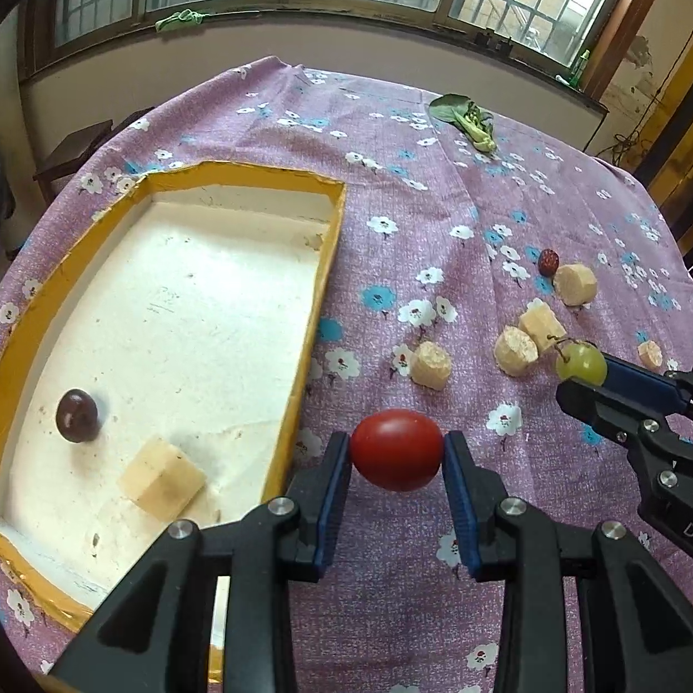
**Suppose the lens faces north horizontally: is the pale cut chunk more to the east or west of the image centre?**
west

**If x increases rightward in the image, is the image x of the red tomato at pixel (397, 448) minus the image x of the pale cut chunk positive or negative?**
positive

